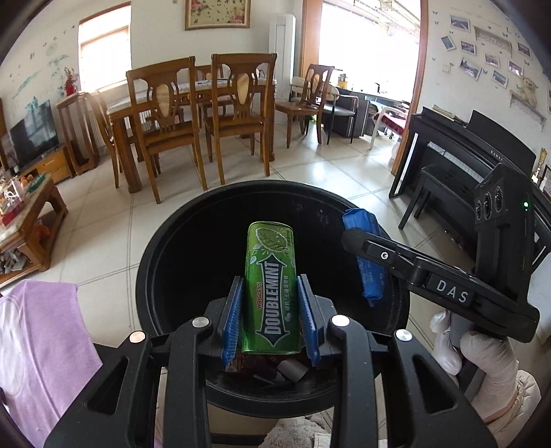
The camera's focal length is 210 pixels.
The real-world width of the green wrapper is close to 3cm.
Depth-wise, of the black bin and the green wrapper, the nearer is the green wrapper.
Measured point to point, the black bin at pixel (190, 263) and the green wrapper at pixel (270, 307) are 17cm apart.
